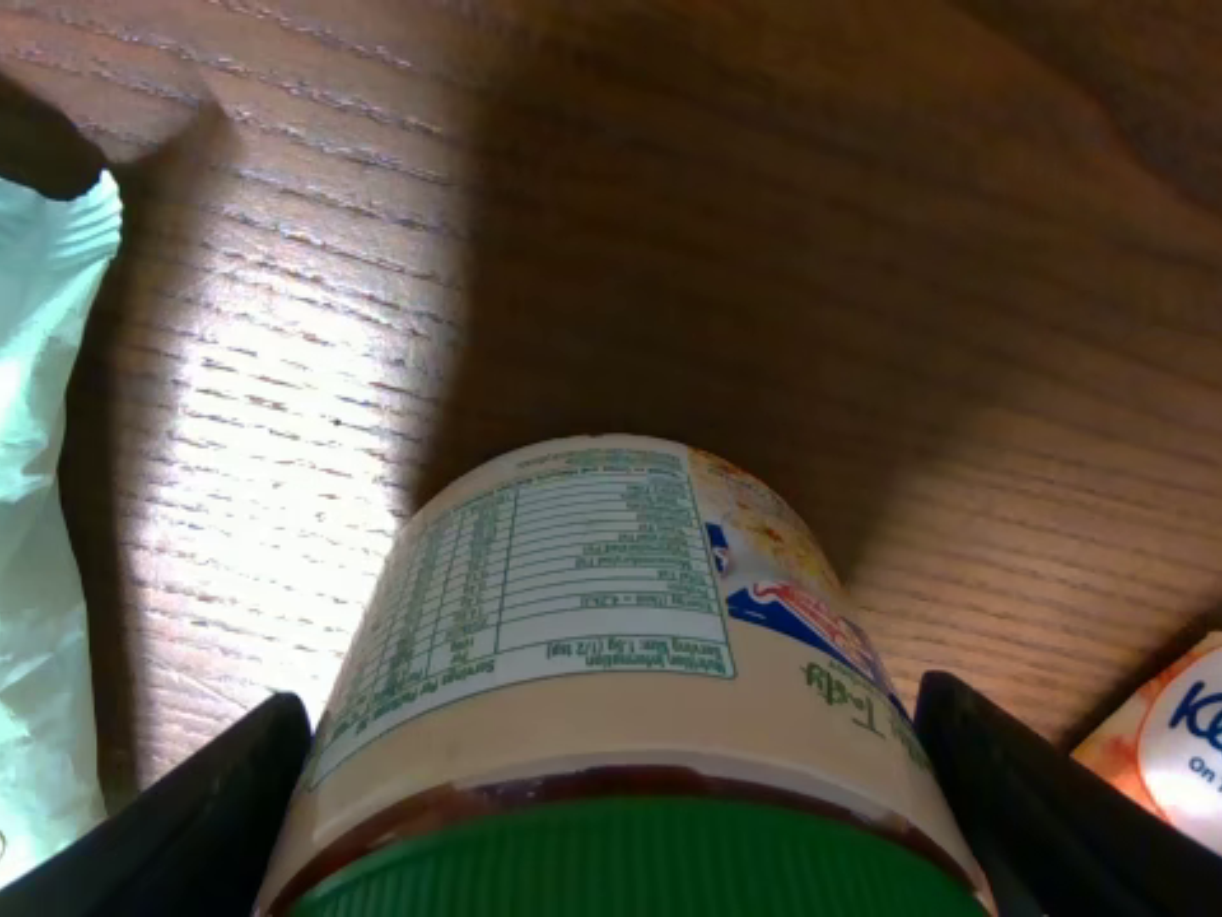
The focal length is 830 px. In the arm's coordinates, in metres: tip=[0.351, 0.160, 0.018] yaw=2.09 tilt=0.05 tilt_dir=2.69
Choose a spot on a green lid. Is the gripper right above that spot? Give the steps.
Green lid: pixel (632, 877)
Spot straight below the gripper: (589, 605)
Error right in the image ≈ 0.002 m
Error up in the image ≈ 0.022 m, after correcting for the viewing angle (in raw pixels, the point is below the landing spot)
Image right, in the arm's axes = (cos(yaw), sin(yaw)) = (cos(2.09), sin(2.09)) = (-0.496, 0.868)
Image up, in the arm's axes = (-sin(yaw), cos(yaw)) = (-0.868, -0.496)
Move = error right × image right + error up × image up = 0.002 × (-0.496, 0.868) + 0.022 × (-0.868, -0.496) = (-0.020, -0.009) m
Goal = tip + move = (0.351, 0.160) + (-0.020, -0.009) = (0.331, 0.151) m
Distance to move = √((-0.020)² + (-0.009)²) = 0.022 m
Lined up (within 0.02 m)? 0.022 ≥ 0.02, so no
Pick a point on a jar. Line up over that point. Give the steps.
Jar: pixel (604, 599)
Spot straight below the gripper: (589, 605)
Error right in the image ≈ 0.001 m
Error up in the image ≈ 0.026 m
Image right, in the arm's axes = (cos(yaw), sin(yaw)) = (cos(2.09), sin(2.09)) = (-0.496, 0.868)
Image up, in the arm's axes = (-sin(yaw), cos(yaw)) = (-0.868, -0.496)
Move = error right × image right + error up × image up = 0.001 × (-0.496, 0.868) + 0.026 × (-0.868, -0.496) = (-0.023, -0.012) m
Goal = tip + move = (0.351, 0.160) + (-0.023, -0.012) = (0.328, 0.148) m
Distance to move = √((-0.023)² + (-0.012)²) = 0.026 m
Lined up already (within 0.02 m)? 0.026 ≥ 0.02, so no
